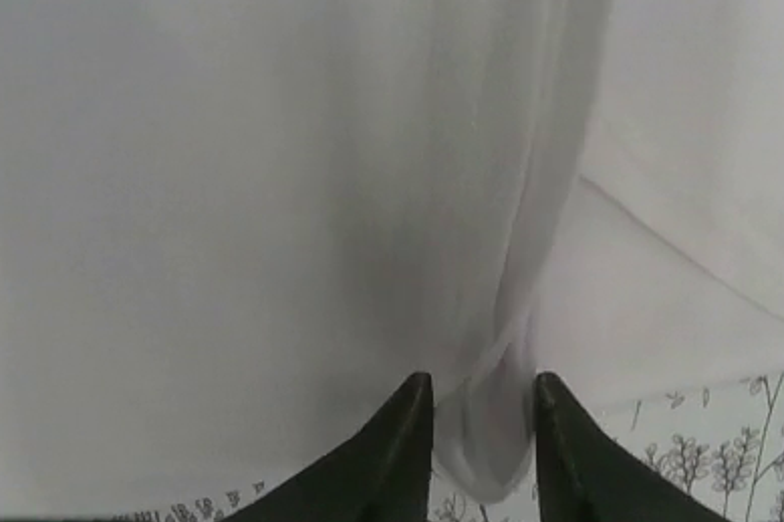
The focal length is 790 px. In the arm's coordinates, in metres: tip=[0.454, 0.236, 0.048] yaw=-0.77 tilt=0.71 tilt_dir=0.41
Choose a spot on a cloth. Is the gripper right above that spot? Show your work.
Cloth: at (220, 77)
Spot straight below the gripper: (446, 349)
Error right in the picture ≈ -0.043 m
Error up in the picture ≈ 0.057 m
Picture right, in the arm's axes = (cos(yaw), sin(yaw)) = (cos(-0.77), sin(-0.77)) = (0.718, -0.696)
Picture up, in the arm's axes = (-sin(yaw), cos(yaw)) = (0.696, 0.718)
Move = error right × picture right + error up × picture up = -0.043 × (0.718, -0.696) + 0.057 × (0.696, 0.718) = (0.009, 0.071) m
Target = tip + move = (0.454, 0.236) + (0.009, 0.071) = (0.463, 0.307) m
Distance to move = √(0.009² + 0.071²) = 0.072 m
Lined up (within 0.02 m)? 0.072 ≥ 0.02, so no
